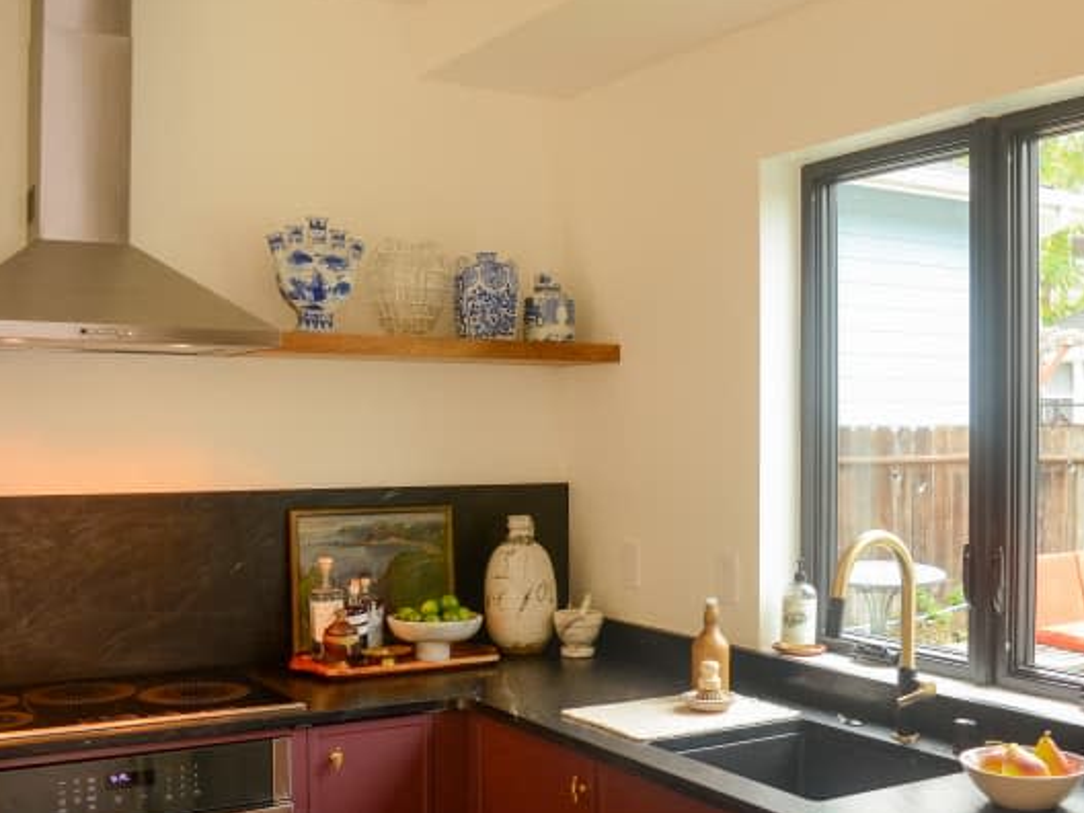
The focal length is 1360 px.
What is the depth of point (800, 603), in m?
3.04
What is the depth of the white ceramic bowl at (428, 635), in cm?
339.8
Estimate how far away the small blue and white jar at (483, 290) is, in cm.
349.8
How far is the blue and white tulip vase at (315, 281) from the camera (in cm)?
325.2
